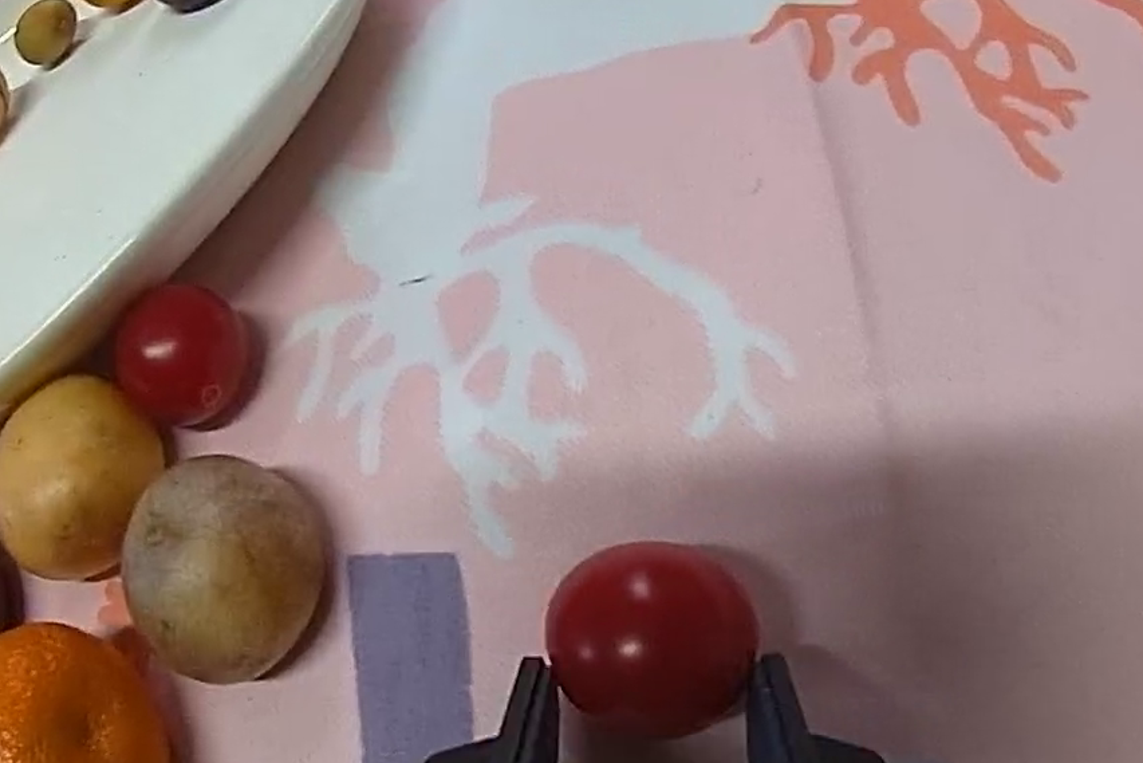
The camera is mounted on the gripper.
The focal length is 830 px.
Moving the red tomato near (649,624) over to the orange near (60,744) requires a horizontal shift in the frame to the left.
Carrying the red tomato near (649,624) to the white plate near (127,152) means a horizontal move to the left in the frame.
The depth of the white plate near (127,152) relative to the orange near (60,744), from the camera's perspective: farther.
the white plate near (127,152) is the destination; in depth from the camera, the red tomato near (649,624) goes farther
